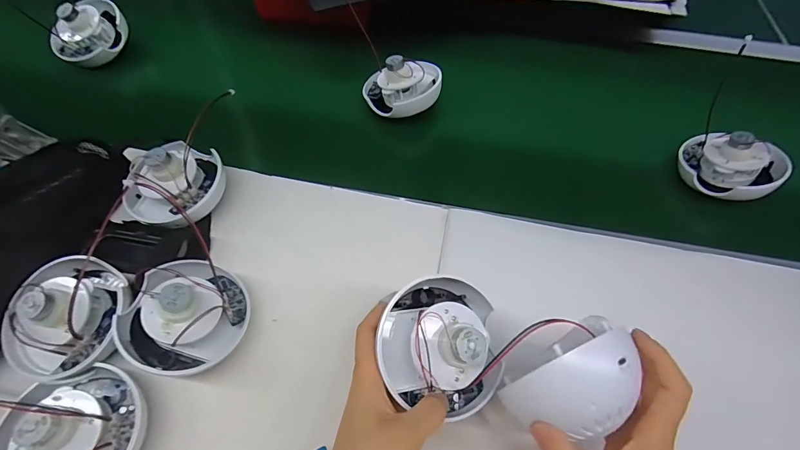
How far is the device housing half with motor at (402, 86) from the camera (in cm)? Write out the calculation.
Opposite edges: (363, 86), (442, 86)
True span ≈ 10.7 cm
Span in the image = 442 - 363 = 79 px
Focal length ≈ 390 px
Distance = focal length · true span / span in the image = 390 · 10.7 / 79 = 52.8 cm
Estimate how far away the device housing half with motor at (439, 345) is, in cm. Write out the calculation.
Opposite edges: (447, 275), (447, 421)
True span ≈ 11.5 cm
Span in the image = 421 - 275 = 146 px
Distance = focal length · true span / span in the image = 390 · 11.5 / 146 = 30.7 cm
